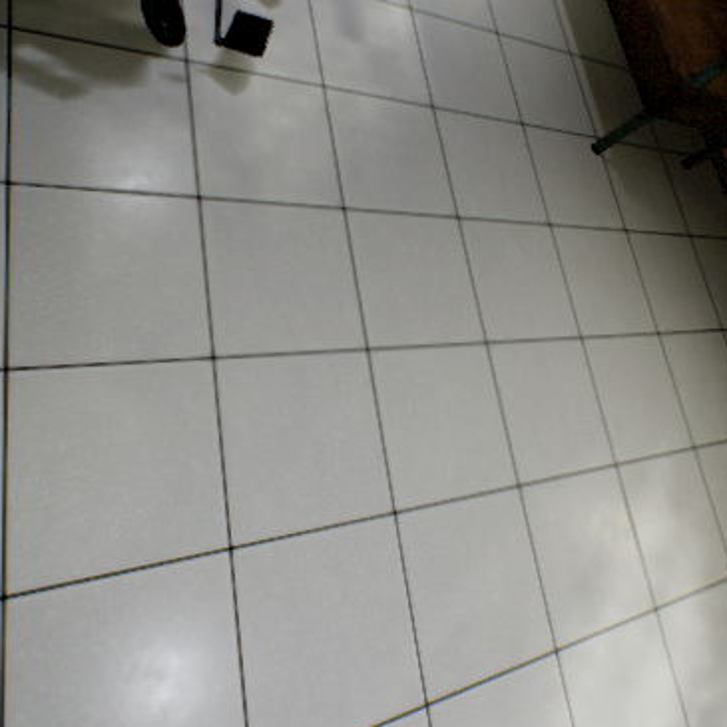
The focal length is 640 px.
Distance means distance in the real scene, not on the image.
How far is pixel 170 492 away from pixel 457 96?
192 cm

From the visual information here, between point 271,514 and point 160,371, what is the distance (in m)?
0.49

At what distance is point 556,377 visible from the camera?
2.45 metres

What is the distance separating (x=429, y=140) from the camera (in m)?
2.43

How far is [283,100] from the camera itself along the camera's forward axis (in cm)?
214

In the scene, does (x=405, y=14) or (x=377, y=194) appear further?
(x=405, y=14)

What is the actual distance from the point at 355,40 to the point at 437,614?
2.05 metres

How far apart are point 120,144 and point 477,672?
6.12 feet

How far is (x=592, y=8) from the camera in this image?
3293 mm

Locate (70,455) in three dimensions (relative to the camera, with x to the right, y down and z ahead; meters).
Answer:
(-0.70, 0.21, 1.61)

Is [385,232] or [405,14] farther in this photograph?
[405,14]

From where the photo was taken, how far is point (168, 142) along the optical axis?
6.25ft

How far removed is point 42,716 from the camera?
4.89 ft

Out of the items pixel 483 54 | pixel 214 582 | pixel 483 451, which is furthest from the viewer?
pixel 483 54

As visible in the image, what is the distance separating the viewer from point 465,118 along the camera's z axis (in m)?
2.57

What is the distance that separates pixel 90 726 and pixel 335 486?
0.77 meters

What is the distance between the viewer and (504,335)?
237 centimetres

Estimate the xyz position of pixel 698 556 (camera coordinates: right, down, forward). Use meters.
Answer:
(1.31, 0.73, 2.57)

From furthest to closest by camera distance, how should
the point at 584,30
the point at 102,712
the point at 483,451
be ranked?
the point at 584,30 > the point at 483,451 > the point at 102,712

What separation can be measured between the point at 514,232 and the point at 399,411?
97 centimetres

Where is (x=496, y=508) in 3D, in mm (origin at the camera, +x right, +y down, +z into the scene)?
(443, 458, 2168)

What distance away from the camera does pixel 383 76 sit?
94.5 inches
